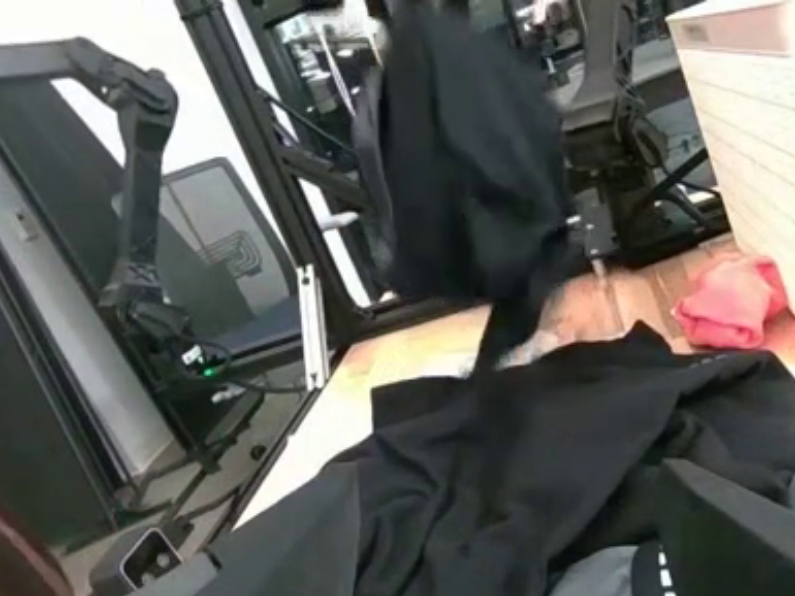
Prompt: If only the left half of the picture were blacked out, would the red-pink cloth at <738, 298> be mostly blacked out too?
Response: No.

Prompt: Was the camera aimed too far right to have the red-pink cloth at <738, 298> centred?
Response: No.

